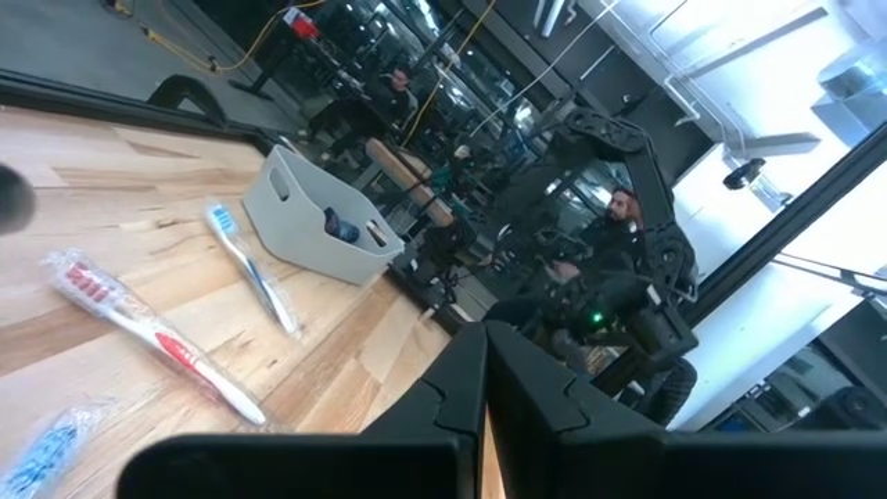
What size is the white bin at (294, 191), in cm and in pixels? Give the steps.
Physical span ~ 20.0 cm
Edge pixels: (252, 184), (385, 264)
Span in pixels = sqrt((385 - 252)**2 + (264 - 184)**2) = 155 px
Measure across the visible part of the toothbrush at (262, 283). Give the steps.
Physical span ~ 16.4 cm
Edge pixels: (210, 205), (295, 332)
Span in pixels = sqrt((295 - 210)**2 + (332 - 205)**2) = 153 px
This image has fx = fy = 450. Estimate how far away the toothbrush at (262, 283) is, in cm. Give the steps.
Depth = focal length * physical span / span in pixels = 450 * 16.4 / 153 = 48.2 cm
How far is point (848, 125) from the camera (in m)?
2.733
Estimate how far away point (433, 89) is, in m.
4.608
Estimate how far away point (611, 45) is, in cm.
478.5
